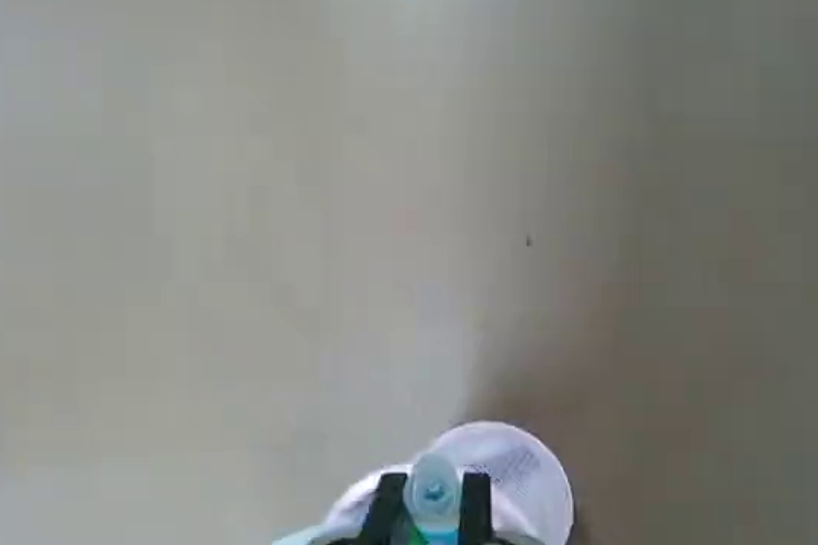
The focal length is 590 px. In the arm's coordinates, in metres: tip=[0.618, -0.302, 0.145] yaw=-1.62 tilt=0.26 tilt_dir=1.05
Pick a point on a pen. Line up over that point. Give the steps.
Pen: at (434, 498)
Going straight down, the gripper lands at: (437, 506)
Gap right in the picture ≈ 0.002 m
Gap up in the picture ≈ 0.004 m
Picture right, in the arm's axes = (cos(yaw), sin(yaw)) = (cos(-1.62), sin(-1.62)) = (-0.049, -0.999)
Picture up, in the arm's axes = (-sin(yaw), cos(yaw)) = (0.999, -0.049)
Move = gap right * picture right + gap up * picture up = 0.002 * (-0.049, -0.999) + 0.004 * (0.999, -0.049) = (0.004, -0.002) m
Target = tip + move = (0.618, -0.302) + (0.004, -0.002) = (0.622, -0.304) m
Distance to move = sqrt(0.004^2 + (-0.002)^2) = 0.004 m
Already lined up (within 0.02 m)? 0.004 < 0.02, so yes
